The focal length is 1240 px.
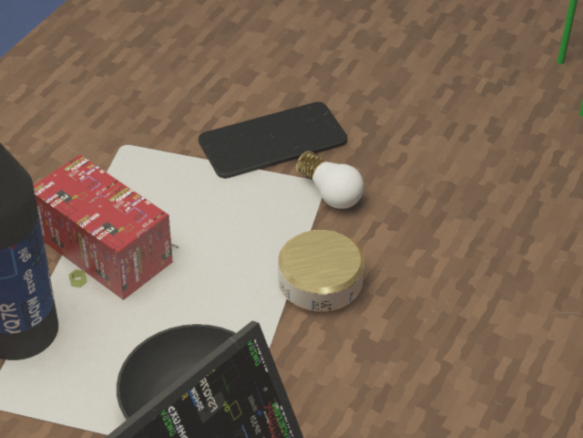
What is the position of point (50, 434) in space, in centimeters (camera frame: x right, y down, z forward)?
(-21.5, 19.3, 111.2)

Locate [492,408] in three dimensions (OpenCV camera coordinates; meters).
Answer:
(0.184, 0.173, 1.139)

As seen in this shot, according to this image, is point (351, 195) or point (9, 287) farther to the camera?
point (351, 195)

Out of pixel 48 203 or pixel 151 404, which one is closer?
pixel 151 404

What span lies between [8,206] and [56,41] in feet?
1.708

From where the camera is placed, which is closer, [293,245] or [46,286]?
[46,286]

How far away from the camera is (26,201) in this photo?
105.3cm

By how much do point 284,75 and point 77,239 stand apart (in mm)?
379

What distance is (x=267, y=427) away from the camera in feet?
3.163

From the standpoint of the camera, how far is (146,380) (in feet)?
3.737

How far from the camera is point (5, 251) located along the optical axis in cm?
106.6

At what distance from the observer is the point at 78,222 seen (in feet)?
3.932

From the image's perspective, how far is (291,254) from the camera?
1.221m

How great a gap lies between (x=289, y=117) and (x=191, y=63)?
15.9 cm

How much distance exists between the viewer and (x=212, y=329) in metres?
1.158

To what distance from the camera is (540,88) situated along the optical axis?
1464 millimetres

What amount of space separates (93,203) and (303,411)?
11.52 inches
